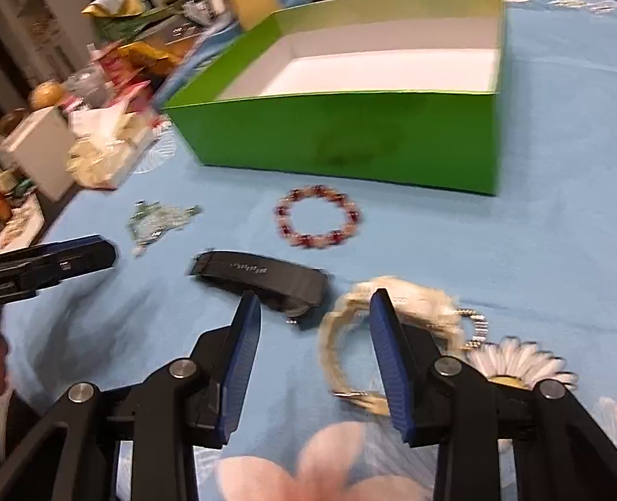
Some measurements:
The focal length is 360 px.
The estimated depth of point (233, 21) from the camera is 47 cm.
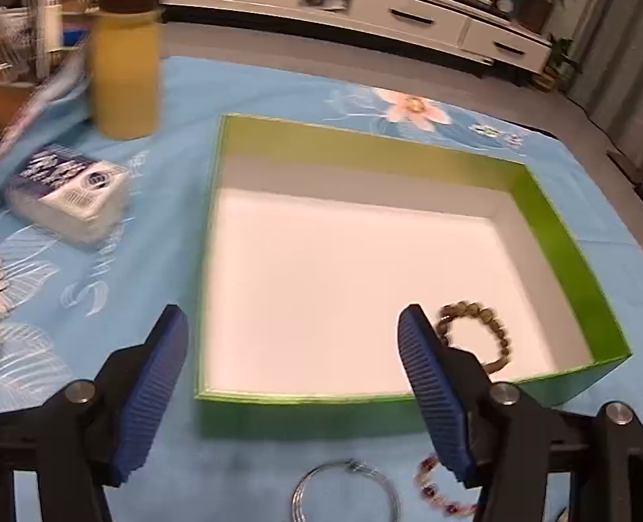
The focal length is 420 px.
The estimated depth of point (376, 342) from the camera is 28 cm.
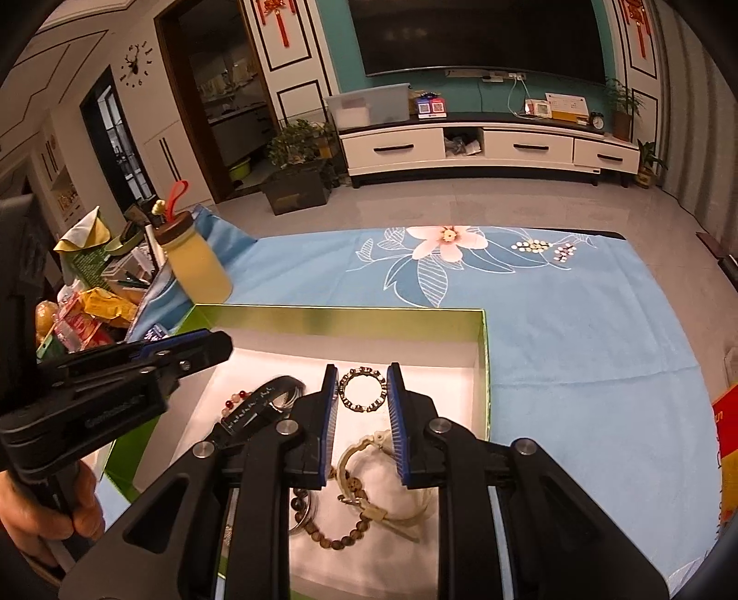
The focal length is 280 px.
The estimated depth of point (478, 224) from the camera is 122 cm.
